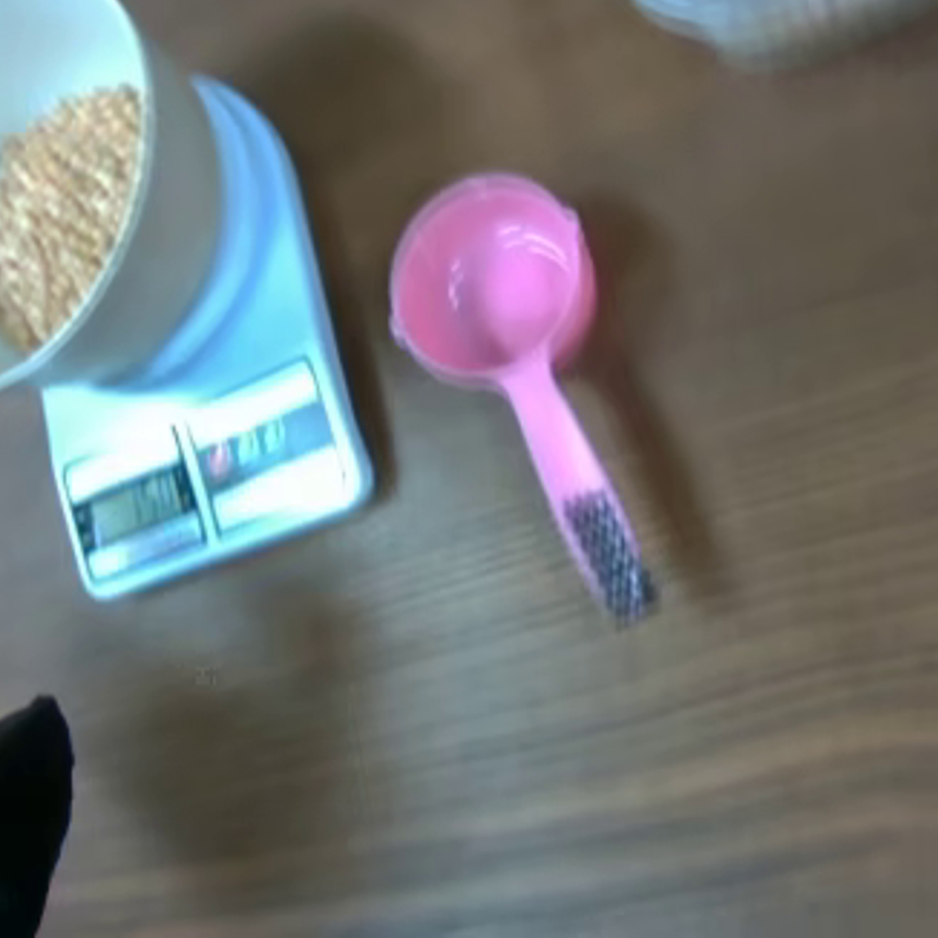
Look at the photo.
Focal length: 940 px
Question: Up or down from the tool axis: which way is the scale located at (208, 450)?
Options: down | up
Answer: down

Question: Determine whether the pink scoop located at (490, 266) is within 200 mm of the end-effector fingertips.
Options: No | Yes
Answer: No

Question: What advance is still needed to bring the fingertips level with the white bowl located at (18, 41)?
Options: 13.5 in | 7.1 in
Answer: 13.5 in

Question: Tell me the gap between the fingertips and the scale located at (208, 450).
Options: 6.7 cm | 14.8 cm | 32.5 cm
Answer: 32.5 cm

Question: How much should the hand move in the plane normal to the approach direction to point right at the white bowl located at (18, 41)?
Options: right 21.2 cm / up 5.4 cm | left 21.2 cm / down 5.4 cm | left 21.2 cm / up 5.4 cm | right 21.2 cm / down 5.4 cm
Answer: left 21.2 cm / up 5.4 cm

